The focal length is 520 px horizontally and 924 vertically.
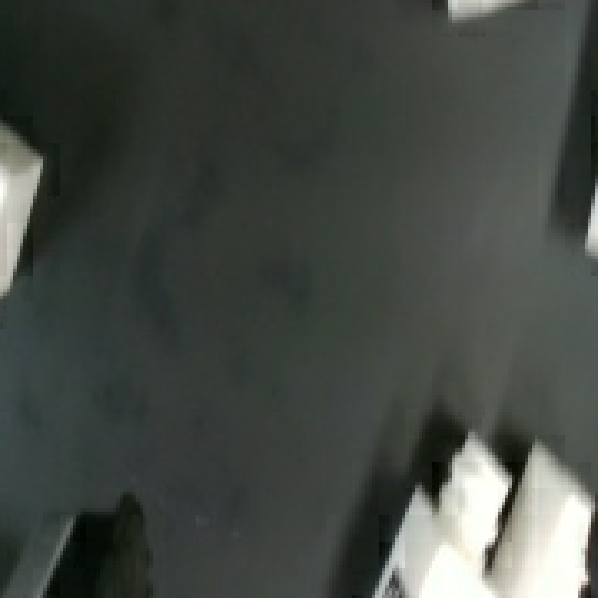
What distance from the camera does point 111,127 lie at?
201 mm

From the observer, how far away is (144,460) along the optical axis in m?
0.216

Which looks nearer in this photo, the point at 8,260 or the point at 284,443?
the point at 8,260

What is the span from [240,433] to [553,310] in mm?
138

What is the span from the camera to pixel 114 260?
20.6 centimetres

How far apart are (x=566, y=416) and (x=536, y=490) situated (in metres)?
0.027

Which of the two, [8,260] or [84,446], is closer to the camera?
[8,260]

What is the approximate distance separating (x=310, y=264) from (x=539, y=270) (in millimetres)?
100

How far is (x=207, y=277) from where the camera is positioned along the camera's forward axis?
0.688 ft

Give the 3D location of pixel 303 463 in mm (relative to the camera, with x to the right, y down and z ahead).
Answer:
(2, 39, 222)

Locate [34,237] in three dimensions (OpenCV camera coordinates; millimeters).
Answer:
(-98, -13, 203)

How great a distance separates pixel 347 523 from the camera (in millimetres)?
226

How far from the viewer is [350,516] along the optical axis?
22.6 centimetres

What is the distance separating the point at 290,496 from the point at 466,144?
0.363ft

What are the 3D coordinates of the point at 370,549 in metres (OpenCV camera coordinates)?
(0.031, 0.061, 0.229)

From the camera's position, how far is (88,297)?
20.7cm

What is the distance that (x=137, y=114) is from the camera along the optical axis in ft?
0.658

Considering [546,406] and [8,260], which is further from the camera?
[546,406]

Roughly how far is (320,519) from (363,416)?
0.031 metres

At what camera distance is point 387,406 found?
0.222 metres
